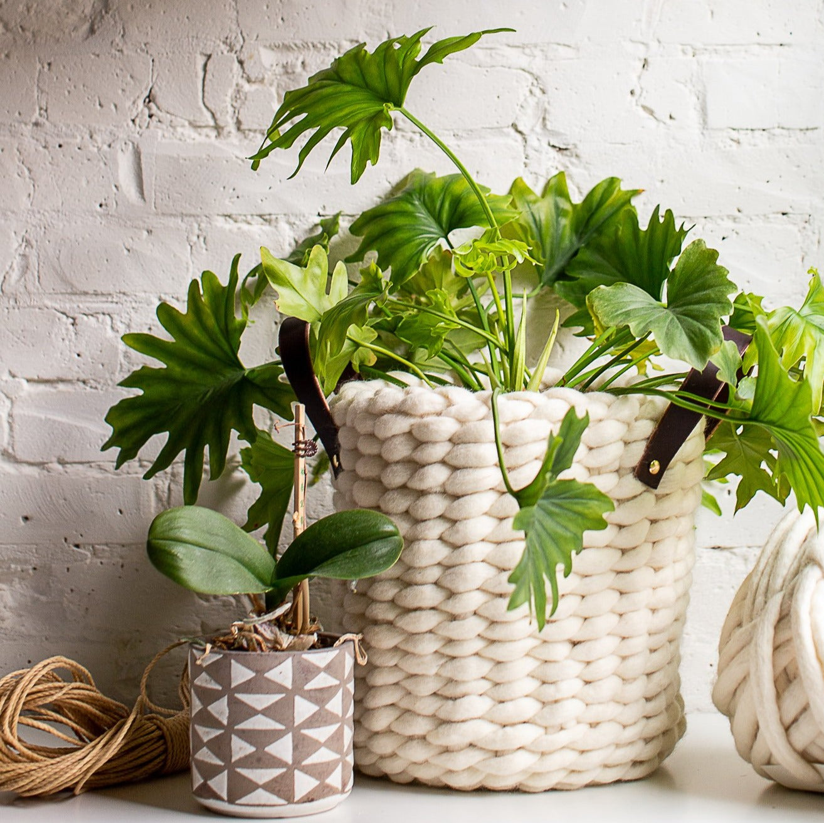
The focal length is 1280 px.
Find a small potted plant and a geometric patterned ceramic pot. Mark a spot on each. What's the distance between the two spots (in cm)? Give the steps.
Small potted plant: at (273, 655), depth: about 88.7 cm
Geometric patterned ceramic pot: at (271, 731), depth: about 88.0 cm
Gap in the image plane: about 5.0 cm
Depth gap = 88.7 - 88.0 = 0.7 cm
Total distance = sqrt(gap in the image plane^2 + depth gap^2) = sqrt(5.0^2 + 0.7^2) = 5.0 cm
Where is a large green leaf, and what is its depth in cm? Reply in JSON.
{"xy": [356, 98], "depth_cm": 100.7}
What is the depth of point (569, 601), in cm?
93.2
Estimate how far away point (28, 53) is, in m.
1.20
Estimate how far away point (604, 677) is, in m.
0.94
